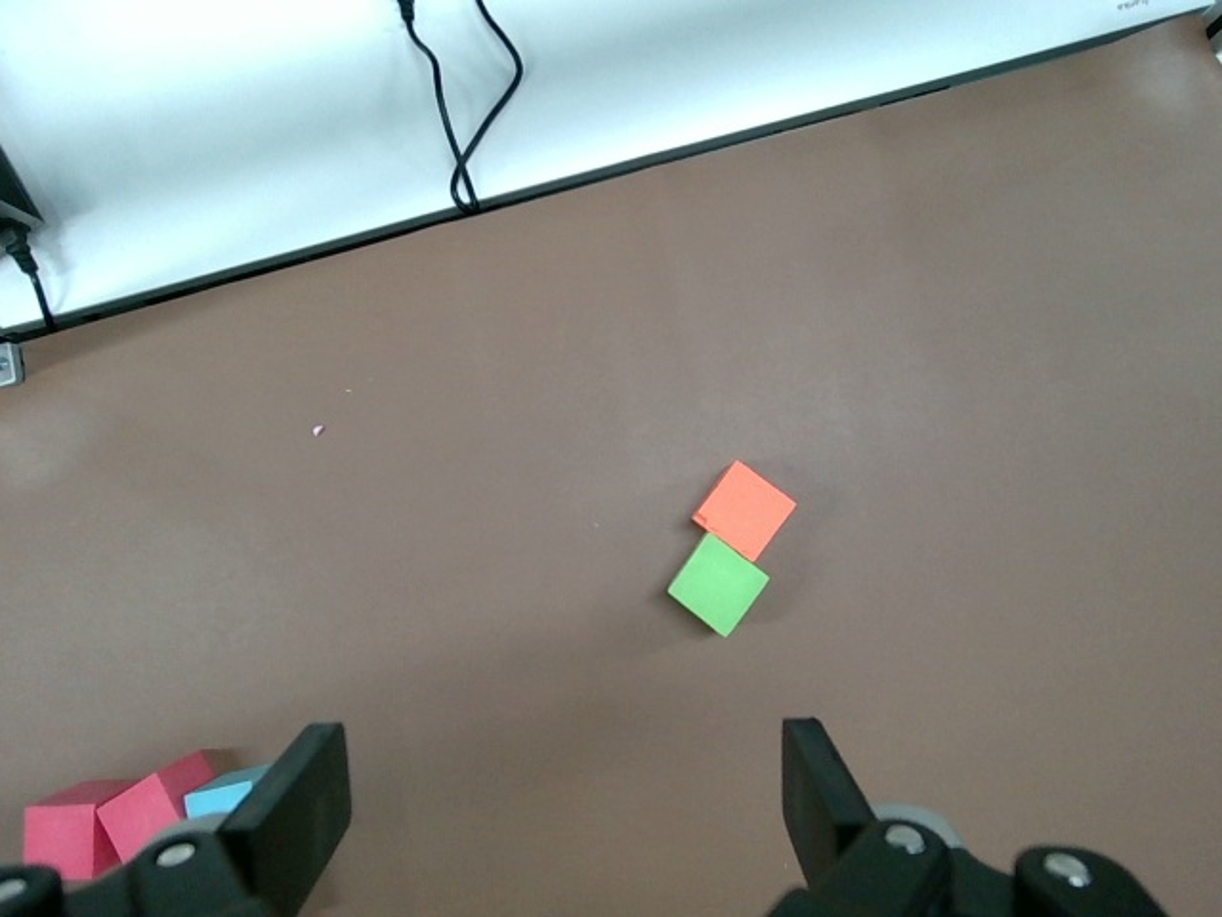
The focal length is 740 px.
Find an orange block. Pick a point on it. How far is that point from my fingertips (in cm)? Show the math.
Where the fingertips would meet: pixel (566, 730), depth ≈ 16.4 cm
Orange block: pixel (745, 511), depth ≈ 58.6 cm
Ahead = object depth - fingertip depth = 58.6 - 16.4 = 42.2 cm
Right of the fingertips ≈ 11.4 cm
Down from the fingertips ≈ -2.1 cm
Distance = √(ahead² + right² + down²) = √(42.2² + 11.4² + (-2.1)²) = 43.8 cm
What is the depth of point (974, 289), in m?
0.647
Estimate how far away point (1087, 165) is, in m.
0.647
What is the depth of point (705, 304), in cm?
66.4
